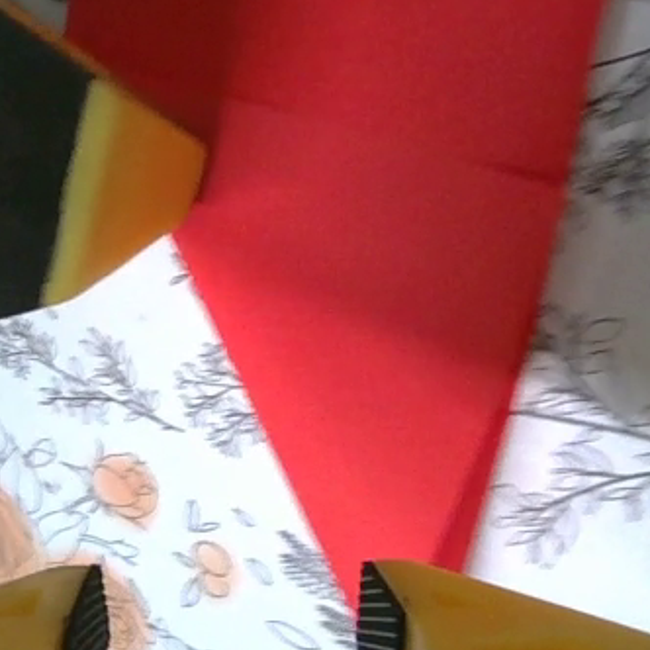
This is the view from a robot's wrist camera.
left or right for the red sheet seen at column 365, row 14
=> right
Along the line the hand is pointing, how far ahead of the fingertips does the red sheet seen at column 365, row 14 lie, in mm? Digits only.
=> 60
